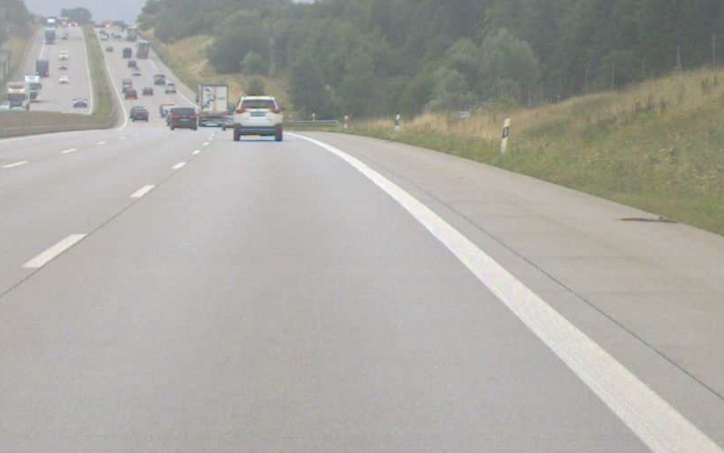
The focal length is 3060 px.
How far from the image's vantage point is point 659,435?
13708 millimetres

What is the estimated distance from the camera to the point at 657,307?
71.0 ft

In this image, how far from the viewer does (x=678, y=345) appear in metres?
18.6

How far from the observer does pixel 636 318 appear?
20736 millimetres

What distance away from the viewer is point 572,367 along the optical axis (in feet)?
55.8

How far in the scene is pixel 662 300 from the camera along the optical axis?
2244 cm

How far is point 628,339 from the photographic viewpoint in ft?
61.8

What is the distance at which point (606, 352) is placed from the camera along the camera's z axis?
59.1 ft

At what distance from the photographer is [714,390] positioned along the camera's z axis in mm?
15733
